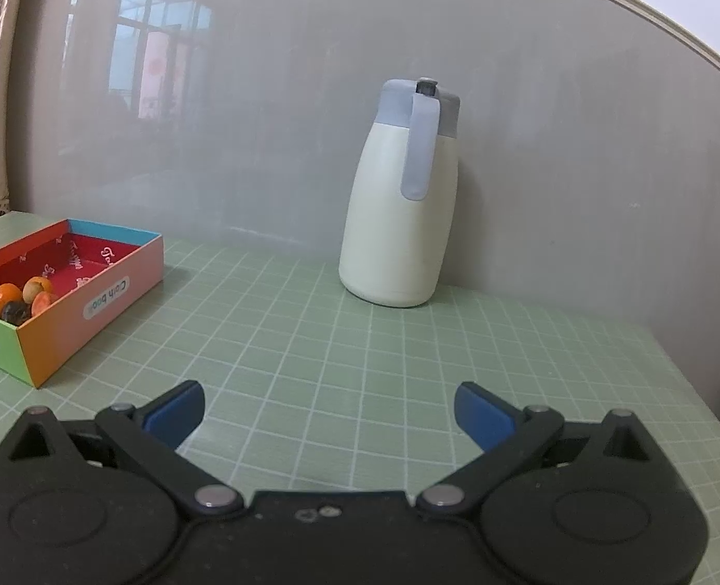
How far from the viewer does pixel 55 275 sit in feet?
1.224

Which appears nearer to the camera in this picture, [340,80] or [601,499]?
[601,499]

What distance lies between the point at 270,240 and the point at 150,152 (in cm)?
25.9

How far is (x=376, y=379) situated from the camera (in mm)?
334

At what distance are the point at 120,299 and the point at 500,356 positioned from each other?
0.404 metres

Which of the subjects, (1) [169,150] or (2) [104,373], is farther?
(1) [169,150]

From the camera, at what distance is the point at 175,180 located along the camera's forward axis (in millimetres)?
559

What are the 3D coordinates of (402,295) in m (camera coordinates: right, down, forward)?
(0.050, 0.003, 0.457)

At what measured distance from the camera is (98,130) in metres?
0.531

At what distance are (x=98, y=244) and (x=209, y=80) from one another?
0.295m

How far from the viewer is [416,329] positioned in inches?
16.79

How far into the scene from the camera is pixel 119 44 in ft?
1.540

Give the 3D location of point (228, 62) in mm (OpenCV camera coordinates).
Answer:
(-190, -345, 482)

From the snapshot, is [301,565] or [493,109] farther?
[493,109]

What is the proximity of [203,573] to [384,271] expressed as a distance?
0.415 meters

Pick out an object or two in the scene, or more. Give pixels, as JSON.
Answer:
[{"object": "box", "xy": [54, 299]}]

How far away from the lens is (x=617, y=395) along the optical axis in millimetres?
361

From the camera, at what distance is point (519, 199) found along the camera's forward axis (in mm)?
522
